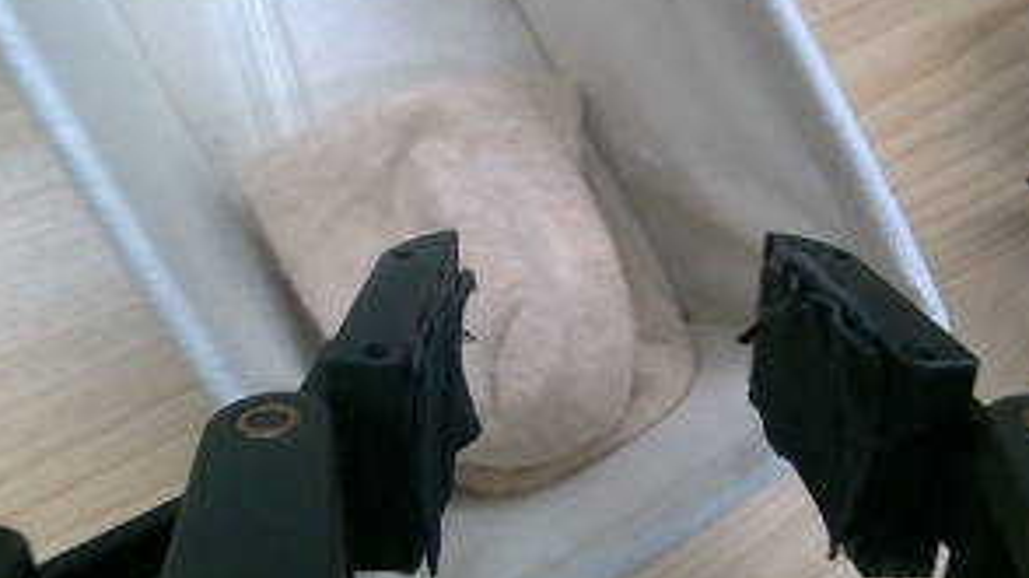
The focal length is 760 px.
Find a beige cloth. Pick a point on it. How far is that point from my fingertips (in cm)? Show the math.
Where the fingertips would meet: at (603, 297), depth: about 11.2 cm
Beige cloth: at (449, 155), depth: about 16.9 cm
Forward = object depth - fingertip depth = 16.9 - 11.2 = 5.7 cm
Right of the fingertips: about -2.9 cm
Down from the fingertips: about -3.0 cm
Distance = sqrt(forward^2 + right^2 + down^2) = sqrt(5.7^2 + (-2.9)^2 + (-3.0)^2) = 7.1 cm
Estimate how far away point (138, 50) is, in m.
0.185
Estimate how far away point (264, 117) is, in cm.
19.3
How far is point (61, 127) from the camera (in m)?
0.096
